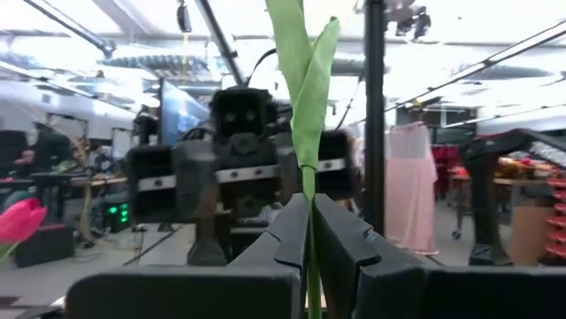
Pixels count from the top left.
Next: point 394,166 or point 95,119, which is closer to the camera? Point 394,166.
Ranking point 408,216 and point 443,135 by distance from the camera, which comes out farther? Point 443,135.
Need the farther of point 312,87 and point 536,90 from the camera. Point 536,90.
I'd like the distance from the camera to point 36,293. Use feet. 8.3ft.
